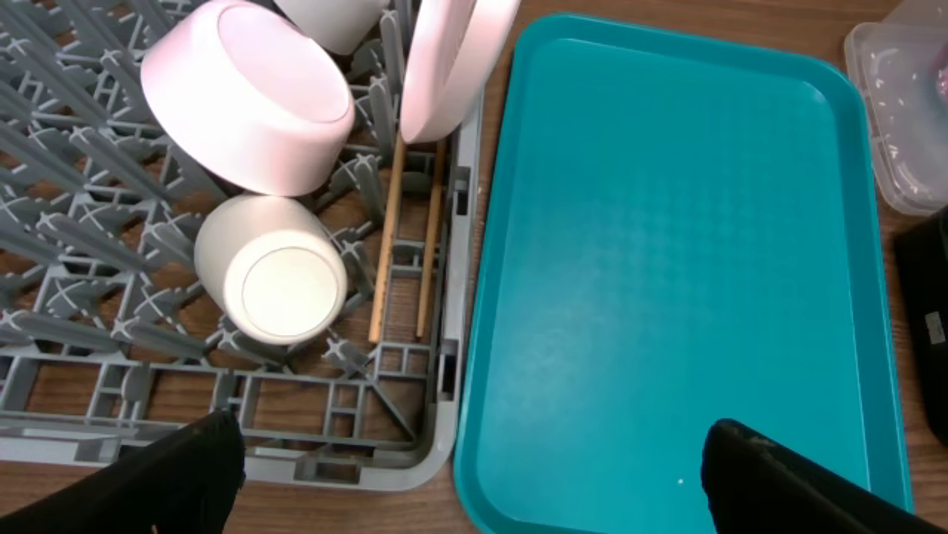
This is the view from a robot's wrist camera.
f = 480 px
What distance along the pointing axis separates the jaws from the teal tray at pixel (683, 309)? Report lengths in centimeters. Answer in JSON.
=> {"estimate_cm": 23.7}
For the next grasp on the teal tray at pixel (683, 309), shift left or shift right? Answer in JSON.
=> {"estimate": "right"}
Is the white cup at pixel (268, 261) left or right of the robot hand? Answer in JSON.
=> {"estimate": "left"}
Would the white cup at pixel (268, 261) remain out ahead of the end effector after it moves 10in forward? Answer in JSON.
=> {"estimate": false}
